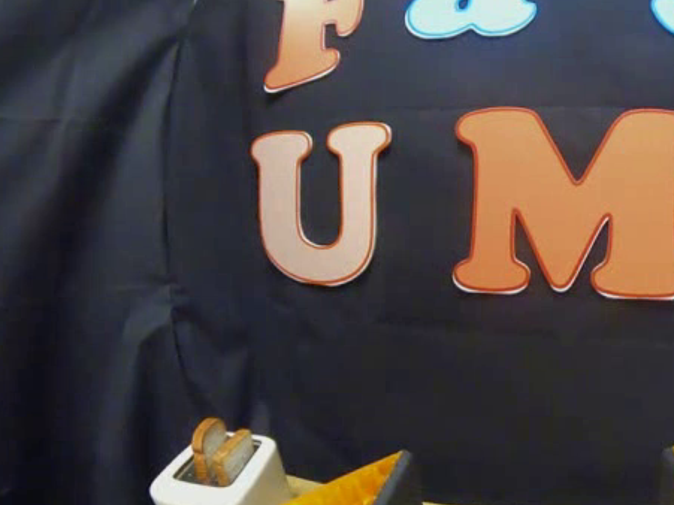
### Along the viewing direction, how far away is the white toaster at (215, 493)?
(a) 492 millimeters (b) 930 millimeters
a

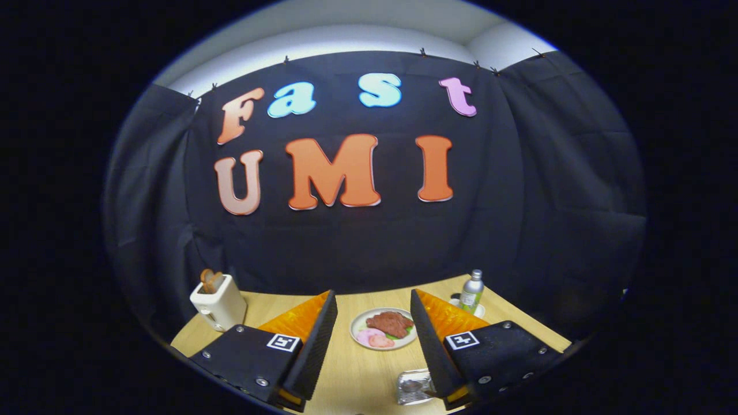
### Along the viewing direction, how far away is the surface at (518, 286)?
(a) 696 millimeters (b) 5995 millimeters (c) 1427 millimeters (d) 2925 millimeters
a

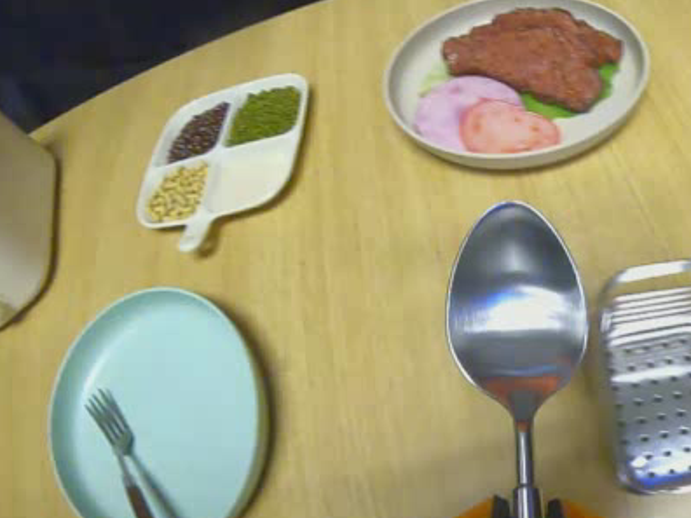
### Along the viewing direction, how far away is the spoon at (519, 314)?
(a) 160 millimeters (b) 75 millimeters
a

